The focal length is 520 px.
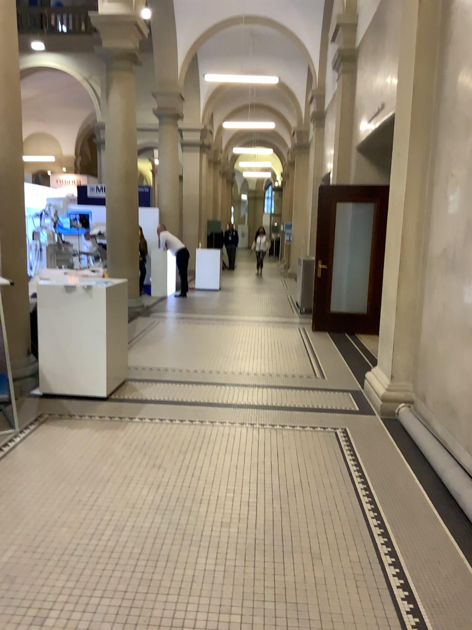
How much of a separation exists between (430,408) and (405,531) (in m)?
1.45

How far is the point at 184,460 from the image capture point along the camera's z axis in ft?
10.9

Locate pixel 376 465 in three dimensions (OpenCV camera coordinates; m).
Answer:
(0.90, 1.00, 3.33)

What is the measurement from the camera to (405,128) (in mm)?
4203

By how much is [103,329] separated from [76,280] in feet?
1.65

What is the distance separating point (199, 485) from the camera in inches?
118

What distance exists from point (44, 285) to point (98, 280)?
46 centimetres

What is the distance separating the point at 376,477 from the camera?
3.17 m

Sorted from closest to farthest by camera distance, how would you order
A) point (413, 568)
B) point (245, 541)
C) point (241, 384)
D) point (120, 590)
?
point (120, 590), point (413, 568), point (245, 541), point (241, 384)

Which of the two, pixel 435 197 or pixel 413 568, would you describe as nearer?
pixel 413 568

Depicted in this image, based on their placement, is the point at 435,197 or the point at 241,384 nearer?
the point at 435,197

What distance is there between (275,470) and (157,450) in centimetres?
79

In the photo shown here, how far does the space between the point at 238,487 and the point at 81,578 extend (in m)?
1.04

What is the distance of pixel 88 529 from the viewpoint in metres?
2.54

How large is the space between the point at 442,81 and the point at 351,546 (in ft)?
10.4

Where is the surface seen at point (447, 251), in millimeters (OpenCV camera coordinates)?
(1487, -399, 3668)

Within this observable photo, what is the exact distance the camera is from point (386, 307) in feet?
15.0

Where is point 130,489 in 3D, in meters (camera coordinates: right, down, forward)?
(-0.58, 1.01, 2.93)

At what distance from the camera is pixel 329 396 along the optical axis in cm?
462

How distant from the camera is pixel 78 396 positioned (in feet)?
14.7

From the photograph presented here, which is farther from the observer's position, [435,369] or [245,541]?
[435,369]

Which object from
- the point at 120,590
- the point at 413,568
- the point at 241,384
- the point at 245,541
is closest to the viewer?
the point at 120,590

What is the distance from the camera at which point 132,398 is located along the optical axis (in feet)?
14.5
